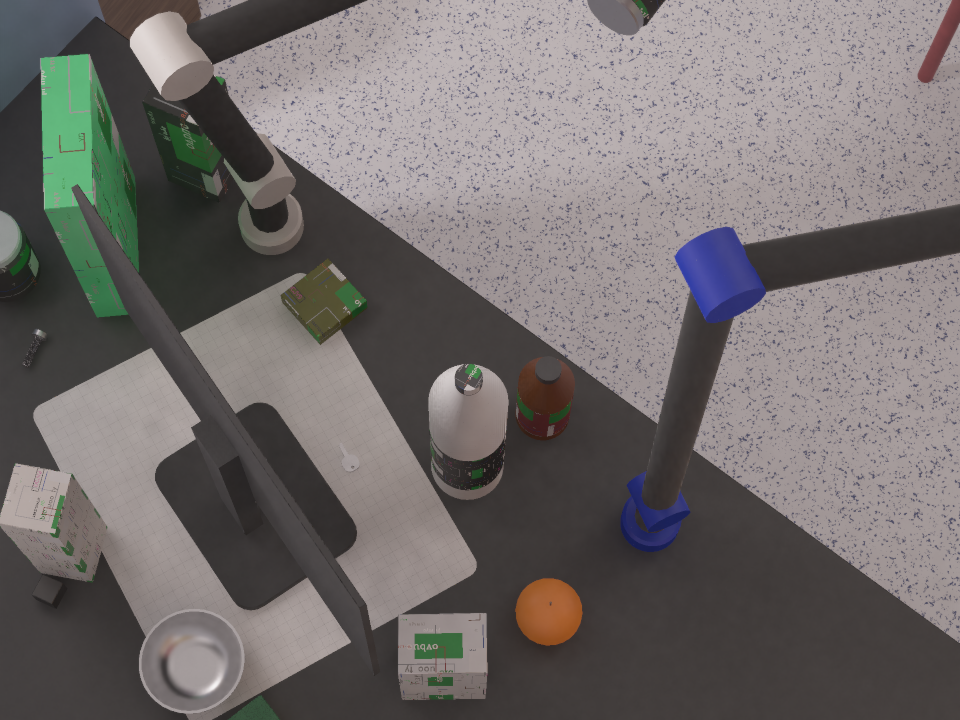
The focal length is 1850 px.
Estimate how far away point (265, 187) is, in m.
2.175
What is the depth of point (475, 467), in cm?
211.4
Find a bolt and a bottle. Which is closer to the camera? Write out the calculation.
Bolt: pixel (34, 346), depth ≈ 228.4 cm
Bottle: pixel (467, 430), depth ≈ 200.8 cm
Depths: 200.8 < 228.4
Closer to the camera: bottle
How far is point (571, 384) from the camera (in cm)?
216.0
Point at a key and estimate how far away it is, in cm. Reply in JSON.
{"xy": [349, 460], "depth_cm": 224.6}
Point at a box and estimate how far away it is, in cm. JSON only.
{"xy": [53, 522], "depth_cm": 199.4}
